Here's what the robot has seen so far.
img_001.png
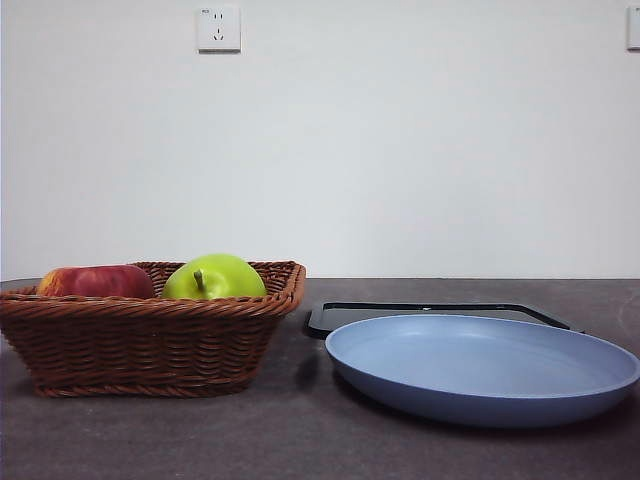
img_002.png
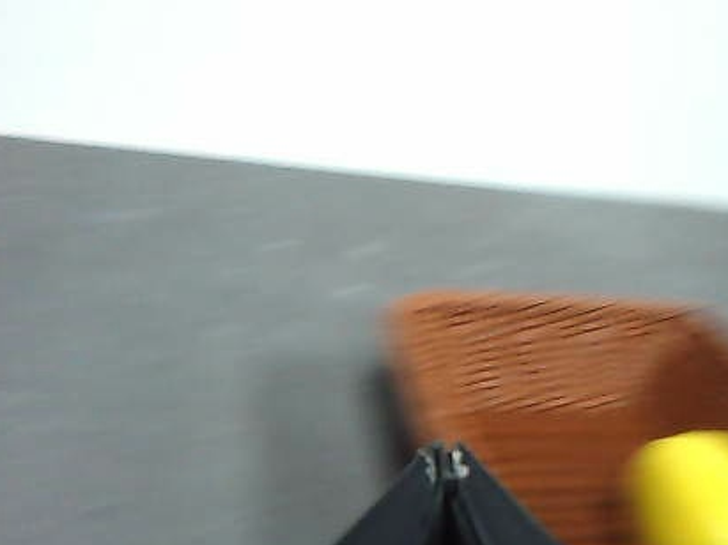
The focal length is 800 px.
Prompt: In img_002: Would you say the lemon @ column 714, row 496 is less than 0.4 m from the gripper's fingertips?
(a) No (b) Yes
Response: b

